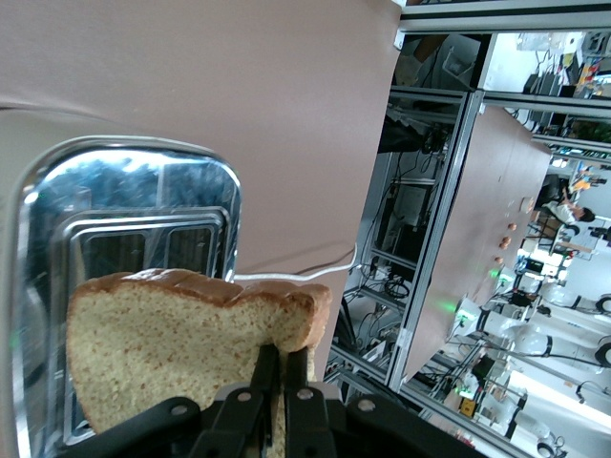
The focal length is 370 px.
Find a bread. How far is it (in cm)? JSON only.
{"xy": [156, 334], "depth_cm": 16.8}
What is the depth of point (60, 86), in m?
0.323
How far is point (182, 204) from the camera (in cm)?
24.4
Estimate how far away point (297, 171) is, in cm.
60.4
